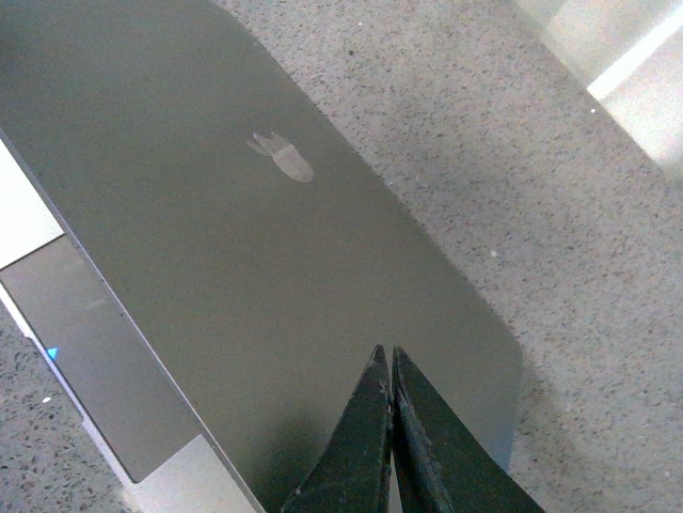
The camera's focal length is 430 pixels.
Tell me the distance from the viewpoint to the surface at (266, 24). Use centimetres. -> 31.6 cm
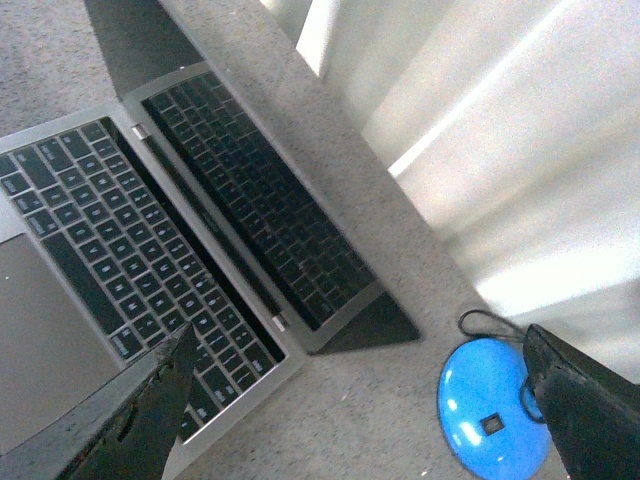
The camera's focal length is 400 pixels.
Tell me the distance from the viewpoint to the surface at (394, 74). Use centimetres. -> 44.0 cm
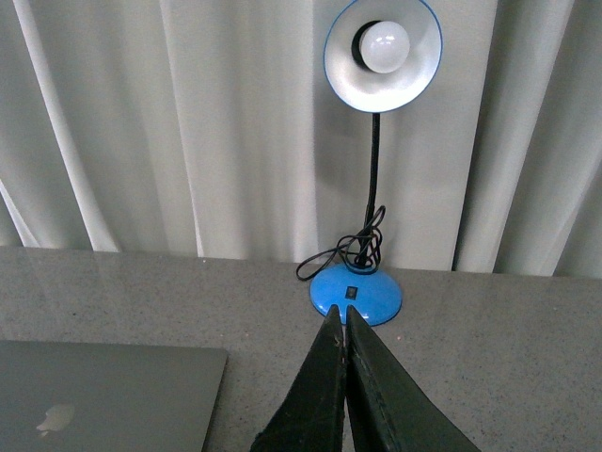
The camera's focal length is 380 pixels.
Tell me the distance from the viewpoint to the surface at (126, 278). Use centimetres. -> 60.3 cm
